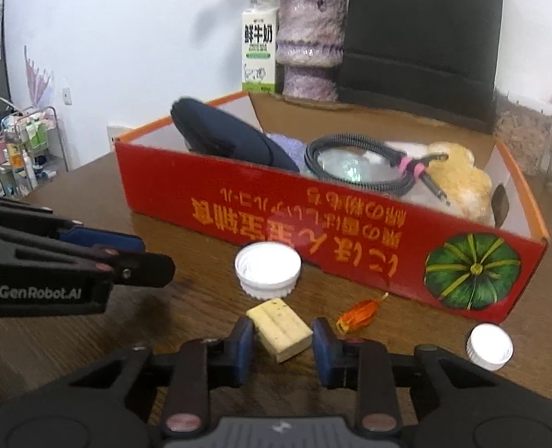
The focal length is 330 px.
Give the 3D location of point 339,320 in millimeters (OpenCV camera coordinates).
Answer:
(36, 54, 180)

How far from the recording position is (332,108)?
1.277ft

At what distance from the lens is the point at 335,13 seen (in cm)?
49.4

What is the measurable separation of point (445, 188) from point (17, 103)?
8.562 ft

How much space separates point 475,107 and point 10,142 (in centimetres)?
199.3

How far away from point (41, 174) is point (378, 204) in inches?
73.95

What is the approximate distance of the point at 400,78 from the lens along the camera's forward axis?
1.552ft

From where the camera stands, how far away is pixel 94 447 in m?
0.041

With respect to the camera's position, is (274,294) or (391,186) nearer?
(274,294)

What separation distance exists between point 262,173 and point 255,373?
115 millimetres

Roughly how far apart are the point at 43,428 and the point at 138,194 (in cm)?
25.4

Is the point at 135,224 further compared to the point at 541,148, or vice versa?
the point at 541,148

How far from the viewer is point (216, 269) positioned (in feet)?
0.751

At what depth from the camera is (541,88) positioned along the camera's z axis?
416 millimetres

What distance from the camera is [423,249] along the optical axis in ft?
0.583

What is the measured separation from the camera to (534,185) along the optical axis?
39.1cm

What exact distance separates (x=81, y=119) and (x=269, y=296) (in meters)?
1.497

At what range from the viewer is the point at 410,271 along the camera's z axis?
0.190 m

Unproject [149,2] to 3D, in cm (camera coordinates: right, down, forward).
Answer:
(-38.7, -68.6, 80.1)

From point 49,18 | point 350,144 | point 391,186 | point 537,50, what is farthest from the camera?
point 49,18

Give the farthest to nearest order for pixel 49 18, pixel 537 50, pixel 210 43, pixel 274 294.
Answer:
pixel 49 18 → pixel 210 43 → pixel 537 50 → pixel 274 294

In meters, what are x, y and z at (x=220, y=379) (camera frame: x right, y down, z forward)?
(-0.017, 0.046, 0.090)
